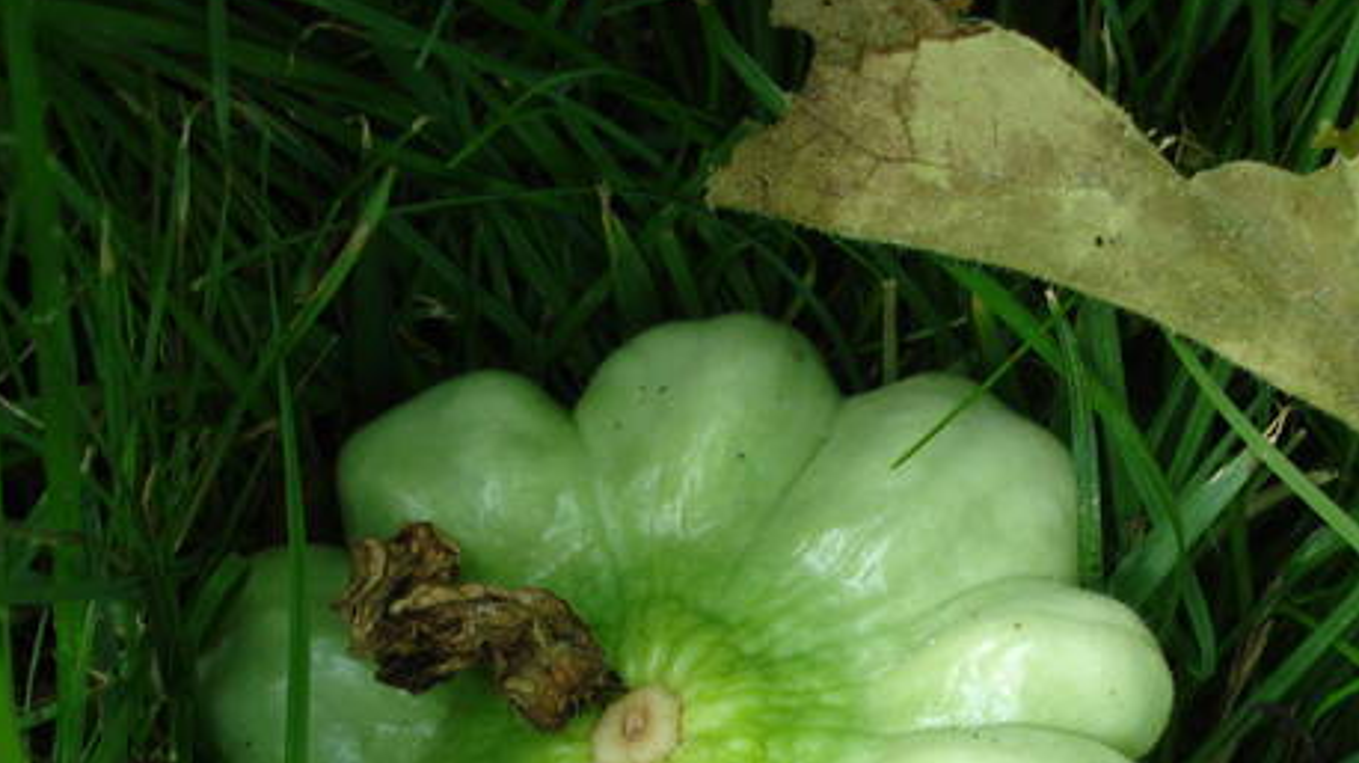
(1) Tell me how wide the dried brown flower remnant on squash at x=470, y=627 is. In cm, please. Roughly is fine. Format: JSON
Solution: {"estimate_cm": 2}
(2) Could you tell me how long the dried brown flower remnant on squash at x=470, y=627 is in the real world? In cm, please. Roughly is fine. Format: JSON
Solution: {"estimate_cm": 4}
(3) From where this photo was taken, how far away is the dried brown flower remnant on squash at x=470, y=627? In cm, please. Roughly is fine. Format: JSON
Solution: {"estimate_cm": 47}
